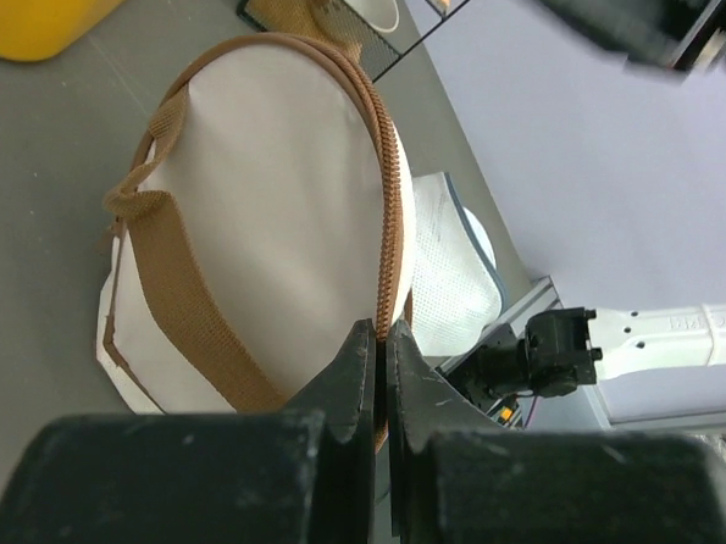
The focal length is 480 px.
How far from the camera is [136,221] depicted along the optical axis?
6.76 inches

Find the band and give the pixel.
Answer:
(200, 288)

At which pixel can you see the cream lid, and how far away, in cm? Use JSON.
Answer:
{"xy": [276, 198], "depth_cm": 15.2}

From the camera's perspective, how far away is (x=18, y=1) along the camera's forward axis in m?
0.281

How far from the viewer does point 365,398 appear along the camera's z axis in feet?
0.285

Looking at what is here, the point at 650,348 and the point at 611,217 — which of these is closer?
the point at 650,348

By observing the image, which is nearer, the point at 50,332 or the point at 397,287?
the point at 397,287

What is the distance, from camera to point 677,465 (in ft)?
0.101

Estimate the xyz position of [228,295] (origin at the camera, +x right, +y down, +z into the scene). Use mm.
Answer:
(-45, 8, 161)

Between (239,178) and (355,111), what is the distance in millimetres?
48

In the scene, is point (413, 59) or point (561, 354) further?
point (413, 59)

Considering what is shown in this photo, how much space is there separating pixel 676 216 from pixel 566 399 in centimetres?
32.7

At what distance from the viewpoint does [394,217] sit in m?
0.124

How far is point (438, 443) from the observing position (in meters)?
0.035

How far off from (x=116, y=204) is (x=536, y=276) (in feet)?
2.613

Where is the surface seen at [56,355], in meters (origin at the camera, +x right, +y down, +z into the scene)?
(-0.191, 0.052, 0.301)

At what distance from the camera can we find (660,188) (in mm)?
689

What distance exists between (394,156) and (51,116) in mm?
327

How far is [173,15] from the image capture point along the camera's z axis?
44.7 cm
